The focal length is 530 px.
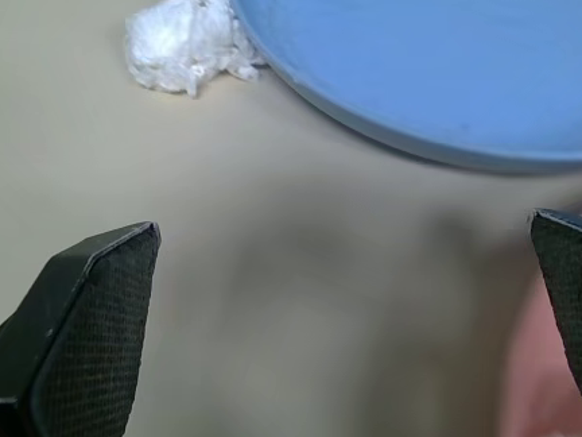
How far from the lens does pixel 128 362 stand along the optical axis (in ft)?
0.273

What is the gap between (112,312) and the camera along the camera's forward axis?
0.078 meters

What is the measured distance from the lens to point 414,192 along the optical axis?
0.174m

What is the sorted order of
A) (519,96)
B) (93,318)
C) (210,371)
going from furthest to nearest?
(519,96)
(210,371)
(93,318)

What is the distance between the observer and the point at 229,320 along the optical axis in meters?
0.146

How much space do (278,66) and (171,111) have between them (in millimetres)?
45

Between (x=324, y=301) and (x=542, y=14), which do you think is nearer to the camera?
(x=324, y=301)

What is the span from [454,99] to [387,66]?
2.8 cm

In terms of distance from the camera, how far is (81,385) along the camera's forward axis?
0.067 m

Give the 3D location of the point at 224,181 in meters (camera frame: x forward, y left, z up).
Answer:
(0.176, 0.022, 0.012)

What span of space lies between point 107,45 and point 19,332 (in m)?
0.178

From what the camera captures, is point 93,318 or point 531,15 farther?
point 531,15

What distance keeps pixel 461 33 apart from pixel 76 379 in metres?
0.202

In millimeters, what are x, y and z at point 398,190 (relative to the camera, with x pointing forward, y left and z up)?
(175, -35, 9)

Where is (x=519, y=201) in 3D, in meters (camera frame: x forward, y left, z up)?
(0.172, -0.074, 0.006)

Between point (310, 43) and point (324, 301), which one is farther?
point (310, 43)

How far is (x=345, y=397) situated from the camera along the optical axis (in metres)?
0.137

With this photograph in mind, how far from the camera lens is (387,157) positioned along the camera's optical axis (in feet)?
0.600

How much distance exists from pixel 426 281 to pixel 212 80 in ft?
0.365

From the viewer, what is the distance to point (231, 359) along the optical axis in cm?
14.0

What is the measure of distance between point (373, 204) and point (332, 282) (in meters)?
0.032

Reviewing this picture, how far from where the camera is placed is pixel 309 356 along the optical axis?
0.467 ft

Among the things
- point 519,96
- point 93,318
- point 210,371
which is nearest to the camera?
point 93,318
